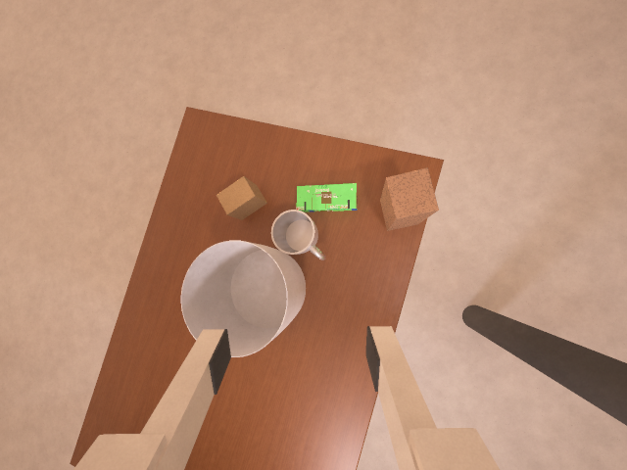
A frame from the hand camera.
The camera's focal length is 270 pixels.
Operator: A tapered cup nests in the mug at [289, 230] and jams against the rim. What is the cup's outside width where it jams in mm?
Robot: 68 mm
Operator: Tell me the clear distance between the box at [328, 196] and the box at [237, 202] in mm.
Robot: 62 mm
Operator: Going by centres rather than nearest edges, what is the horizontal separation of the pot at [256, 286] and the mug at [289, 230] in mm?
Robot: 117 mm
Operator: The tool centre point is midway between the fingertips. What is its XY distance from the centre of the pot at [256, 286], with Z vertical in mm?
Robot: 142 mm
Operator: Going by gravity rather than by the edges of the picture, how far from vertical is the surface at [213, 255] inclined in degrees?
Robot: 1°
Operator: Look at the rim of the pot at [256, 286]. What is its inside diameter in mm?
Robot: 155 mm
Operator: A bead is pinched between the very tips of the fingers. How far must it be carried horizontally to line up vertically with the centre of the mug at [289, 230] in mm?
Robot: 121 mm
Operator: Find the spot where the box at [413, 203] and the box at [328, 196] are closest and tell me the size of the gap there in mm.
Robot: 41 mm
